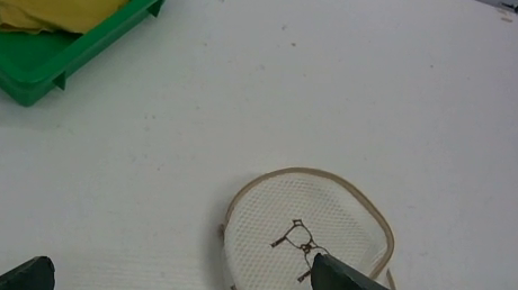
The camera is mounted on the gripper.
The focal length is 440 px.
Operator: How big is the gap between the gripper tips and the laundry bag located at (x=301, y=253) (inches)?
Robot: 10.2
